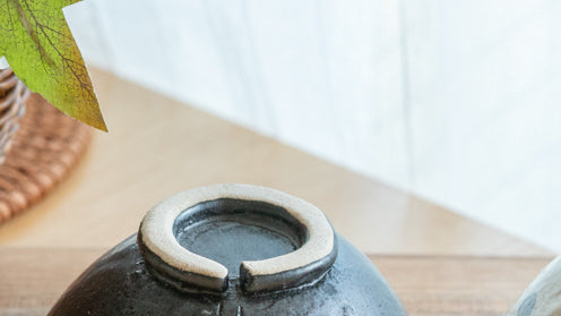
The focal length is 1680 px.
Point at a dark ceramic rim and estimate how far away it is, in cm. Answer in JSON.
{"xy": [251, 272], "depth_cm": 47.3}
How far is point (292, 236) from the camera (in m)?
0.502
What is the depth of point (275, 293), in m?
0.479
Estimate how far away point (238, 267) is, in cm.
48.5
